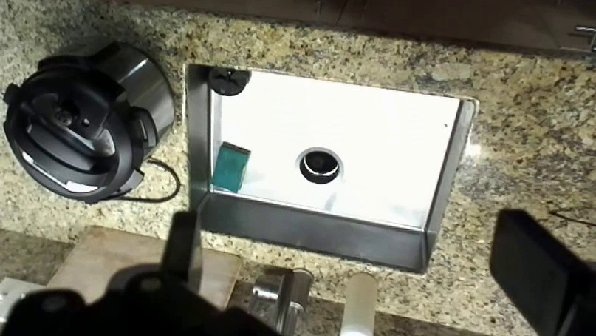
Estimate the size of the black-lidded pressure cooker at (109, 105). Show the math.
Real size ≈ 28.6 cm
Endpoints: (27, 172), (157, 67)
Size in the image = √((157 - 27)² + (172 - 67)²) = 167 px
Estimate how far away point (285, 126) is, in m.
1.207
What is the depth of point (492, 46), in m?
0.869
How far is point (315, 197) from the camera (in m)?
1.285
